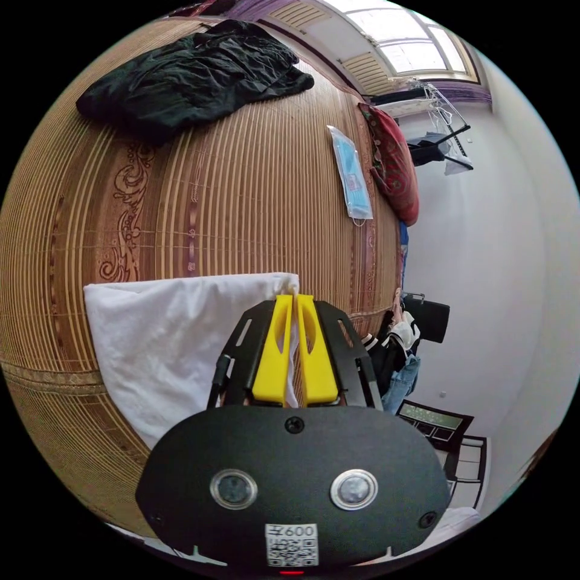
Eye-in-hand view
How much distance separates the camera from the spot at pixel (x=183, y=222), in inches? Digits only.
7.9
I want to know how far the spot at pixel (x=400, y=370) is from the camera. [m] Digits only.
0.675
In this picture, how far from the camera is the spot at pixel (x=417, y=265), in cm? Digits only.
247.0
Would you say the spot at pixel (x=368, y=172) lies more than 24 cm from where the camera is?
yes
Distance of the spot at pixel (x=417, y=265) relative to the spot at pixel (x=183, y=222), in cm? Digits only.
327.2
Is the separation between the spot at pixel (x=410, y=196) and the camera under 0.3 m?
no
